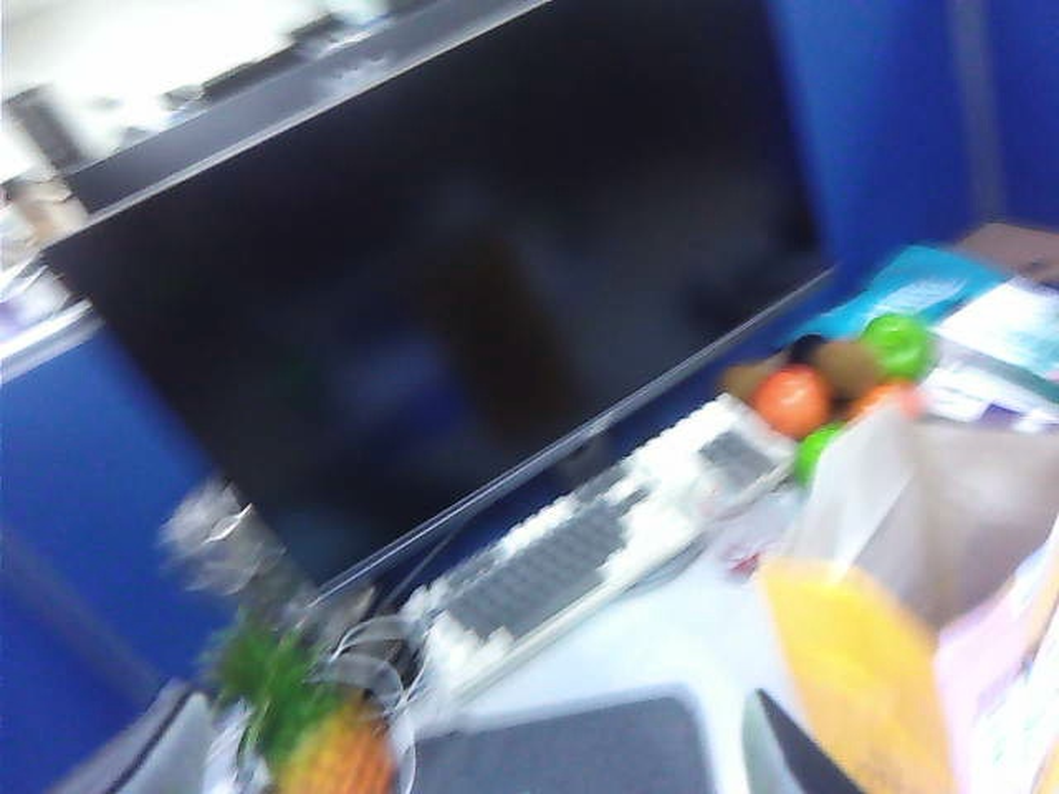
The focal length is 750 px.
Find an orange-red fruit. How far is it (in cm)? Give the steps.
Pixel: (791, 401)
Endpoints: (771, 425), (820, 375)
Span in the image = √((820 − 771)² + (425 − 375)²) = 70 px
Actual span ≈ 7.1 cm
Depth = focal length × actual span ÷ span in the image = 750 × 7.1 ÷ 70 = 76.1 cm
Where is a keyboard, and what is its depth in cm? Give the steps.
Pixel: (579, 553)
Endpoints: (426, 654), (767, 429)
Span in the image = √((767 − 426)² + (654 − 429)²) = 409 px
Actual span ≈ 43.5 cm
Depth = focal length × actual span ÷ span in the image = 750 × 43.5 ÷ 409 = 79.8 cm
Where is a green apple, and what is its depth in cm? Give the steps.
Pixel: (899, 339)
Endpoints: (882, 315), (921, 375)
Span in the image = √((921 − 882)² + (375 − 315)²) = 72 px
Actual span ≈ 7.4 cm
Depth = focal length × actual span ÷ span in the image = 750 × 7.4 ÷ 72 = 77.1 cm
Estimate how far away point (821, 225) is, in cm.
76.3
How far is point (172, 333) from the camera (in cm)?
54.7
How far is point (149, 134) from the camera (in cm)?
76.5
